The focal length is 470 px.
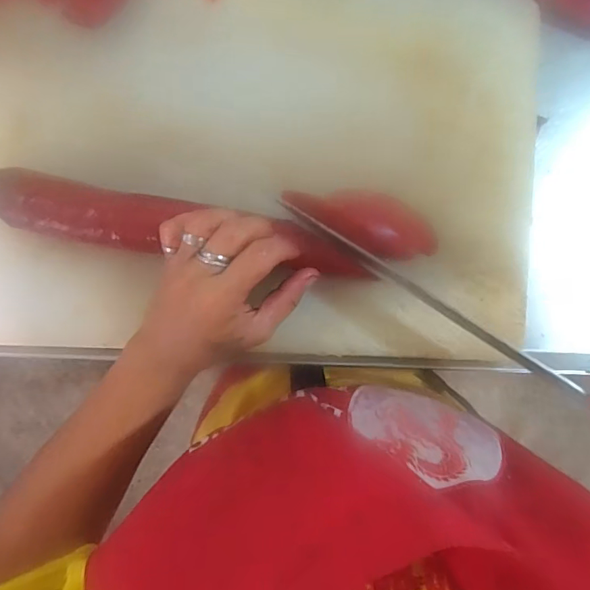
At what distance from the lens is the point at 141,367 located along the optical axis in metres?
0.331

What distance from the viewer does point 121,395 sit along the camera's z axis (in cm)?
32.6

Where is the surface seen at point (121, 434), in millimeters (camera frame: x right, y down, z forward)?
(-112, 91, 322)

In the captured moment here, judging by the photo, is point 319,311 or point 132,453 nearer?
point 132,453

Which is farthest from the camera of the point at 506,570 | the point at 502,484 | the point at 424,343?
the point at 424,343

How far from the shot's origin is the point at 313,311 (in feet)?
1.186

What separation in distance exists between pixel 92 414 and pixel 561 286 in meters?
0.590

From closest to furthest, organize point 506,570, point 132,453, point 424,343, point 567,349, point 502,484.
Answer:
point 506,570, point 502,484, point 132,453, point 424,343, point 567,349

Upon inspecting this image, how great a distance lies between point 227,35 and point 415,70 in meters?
0.147

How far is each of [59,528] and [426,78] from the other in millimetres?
398

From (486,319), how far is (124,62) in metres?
0.338

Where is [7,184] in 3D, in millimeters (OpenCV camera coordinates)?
(-186, -73, 326)

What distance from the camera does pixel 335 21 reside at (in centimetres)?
36.4

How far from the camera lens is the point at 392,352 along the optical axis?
0.365 m

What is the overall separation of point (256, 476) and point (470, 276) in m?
0.241

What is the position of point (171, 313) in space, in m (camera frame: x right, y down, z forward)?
(-0.077, 0.011, 0.306)

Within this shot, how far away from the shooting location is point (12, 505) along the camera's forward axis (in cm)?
29.2

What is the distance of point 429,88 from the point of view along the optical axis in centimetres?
35.4

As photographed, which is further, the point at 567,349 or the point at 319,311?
the point at 567,349

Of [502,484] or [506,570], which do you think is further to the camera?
[502,484]

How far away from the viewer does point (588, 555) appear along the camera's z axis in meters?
0.190

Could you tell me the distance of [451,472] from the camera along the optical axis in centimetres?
23.7

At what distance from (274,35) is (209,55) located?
0.053m
